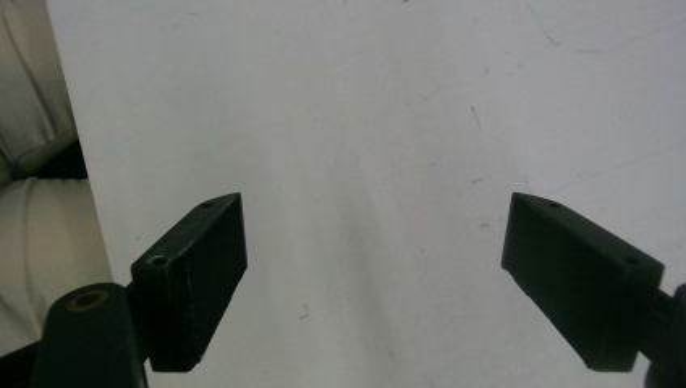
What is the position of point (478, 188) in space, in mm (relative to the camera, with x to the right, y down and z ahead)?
(81, -4, 208)

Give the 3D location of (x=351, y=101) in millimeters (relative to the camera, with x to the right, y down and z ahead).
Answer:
(6, -58, 217)

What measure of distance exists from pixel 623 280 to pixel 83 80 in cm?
28.1

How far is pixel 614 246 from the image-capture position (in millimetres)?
71

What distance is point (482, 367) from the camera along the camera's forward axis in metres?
0.194

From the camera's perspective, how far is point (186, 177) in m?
0.211

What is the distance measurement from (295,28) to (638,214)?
23.7 cm

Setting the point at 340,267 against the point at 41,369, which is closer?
the point at 41,369

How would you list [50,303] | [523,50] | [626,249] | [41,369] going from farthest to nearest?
1. [50,303]
2. [523,50]
3. [626,249]
4. [41,369]

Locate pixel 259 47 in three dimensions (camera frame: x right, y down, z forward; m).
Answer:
(-0.052, -0.094, 0.222)

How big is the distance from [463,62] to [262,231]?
0.532ft

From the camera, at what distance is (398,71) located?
21.9 cm

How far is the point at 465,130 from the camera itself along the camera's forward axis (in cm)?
21.3

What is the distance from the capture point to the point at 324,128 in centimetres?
21.4

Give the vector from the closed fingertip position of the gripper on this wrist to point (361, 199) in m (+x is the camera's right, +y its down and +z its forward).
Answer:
(0.003, -0.005, 0.096)

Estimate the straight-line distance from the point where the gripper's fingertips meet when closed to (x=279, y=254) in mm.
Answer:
106

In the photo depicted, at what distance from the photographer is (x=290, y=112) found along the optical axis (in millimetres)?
216

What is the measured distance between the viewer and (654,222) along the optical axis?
20.4 cm

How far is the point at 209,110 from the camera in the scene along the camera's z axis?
0.217 m

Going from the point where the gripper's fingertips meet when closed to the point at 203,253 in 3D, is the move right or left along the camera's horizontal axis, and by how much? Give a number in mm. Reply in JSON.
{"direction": "left", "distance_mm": 39}

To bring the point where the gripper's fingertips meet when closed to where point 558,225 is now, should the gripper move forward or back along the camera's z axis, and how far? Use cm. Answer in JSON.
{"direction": "back", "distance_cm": 3.1}

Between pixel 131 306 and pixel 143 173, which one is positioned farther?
pixel 143 173

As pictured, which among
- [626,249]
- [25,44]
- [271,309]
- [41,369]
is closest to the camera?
[41,369]

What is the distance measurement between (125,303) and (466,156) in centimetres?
19.2

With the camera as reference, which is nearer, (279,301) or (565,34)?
(279,301)

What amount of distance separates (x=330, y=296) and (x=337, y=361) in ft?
0.116

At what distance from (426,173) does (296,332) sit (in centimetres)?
11.9
